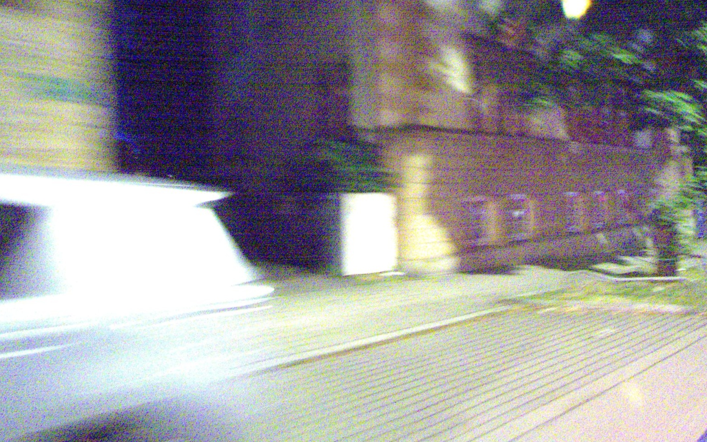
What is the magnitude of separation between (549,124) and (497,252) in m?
3.57

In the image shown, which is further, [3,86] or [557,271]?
[557,271]

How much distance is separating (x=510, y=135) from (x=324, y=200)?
172 inches

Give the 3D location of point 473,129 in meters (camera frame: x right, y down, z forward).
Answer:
(2.41, -1.75, 8.78)

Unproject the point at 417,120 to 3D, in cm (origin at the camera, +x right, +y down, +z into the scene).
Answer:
(116, -174, 795)

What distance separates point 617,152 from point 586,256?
3597 mm

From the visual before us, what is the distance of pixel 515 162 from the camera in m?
9.74

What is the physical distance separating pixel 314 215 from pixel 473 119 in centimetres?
405

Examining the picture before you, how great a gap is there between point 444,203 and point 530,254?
9.95ft

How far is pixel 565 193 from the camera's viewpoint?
11088 millimetres

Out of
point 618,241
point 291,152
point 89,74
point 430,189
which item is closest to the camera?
point 89,74

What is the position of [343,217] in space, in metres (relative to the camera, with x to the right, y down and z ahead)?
(-0.17, -0.06, 7.89)

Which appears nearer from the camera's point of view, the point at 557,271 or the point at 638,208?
the point at 557,271

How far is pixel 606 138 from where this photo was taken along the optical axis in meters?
12.7

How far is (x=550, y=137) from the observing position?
10.4 metres

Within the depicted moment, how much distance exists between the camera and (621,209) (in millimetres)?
13170

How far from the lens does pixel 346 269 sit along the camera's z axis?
25.5 feet

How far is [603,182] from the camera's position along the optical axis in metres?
12.3

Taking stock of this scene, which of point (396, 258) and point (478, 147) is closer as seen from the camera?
point (396, 258)

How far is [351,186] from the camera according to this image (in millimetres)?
7929

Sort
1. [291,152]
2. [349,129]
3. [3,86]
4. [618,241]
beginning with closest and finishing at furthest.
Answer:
[3,86] < [349,129] < [291,152] < [618,241]

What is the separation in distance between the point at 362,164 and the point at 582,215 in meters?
7.17

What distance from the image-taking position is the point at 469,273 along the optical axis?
846cm
